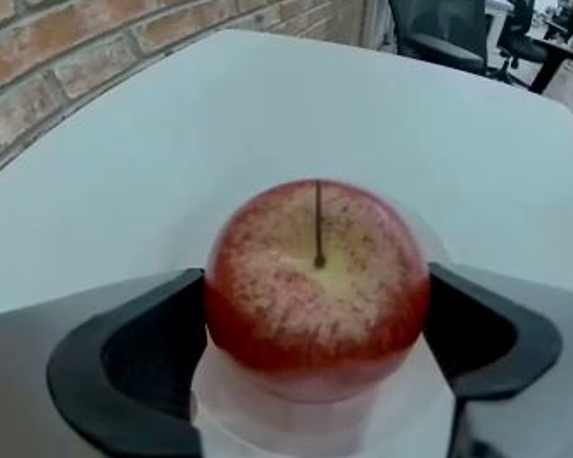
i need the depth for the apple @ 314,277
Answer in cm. About 8.2cm.
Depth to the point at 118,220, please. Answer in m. About 0.181m.
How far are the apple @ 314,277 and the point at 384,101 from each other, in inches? About 9.0in.
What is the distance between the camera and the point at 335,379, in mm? About 83mm.
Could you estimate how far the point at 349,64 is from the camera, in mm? About 277mm.
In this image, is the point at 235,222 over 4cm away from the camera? Yep.
